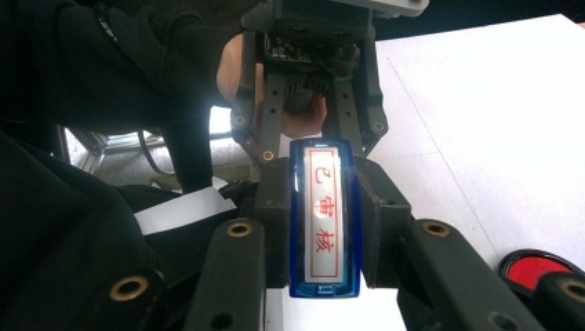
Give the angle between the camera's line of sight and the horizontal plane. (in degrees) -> 50
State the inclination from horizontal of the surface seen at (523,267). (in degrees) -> 0
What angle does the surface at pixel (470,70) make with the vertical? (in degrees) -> 90
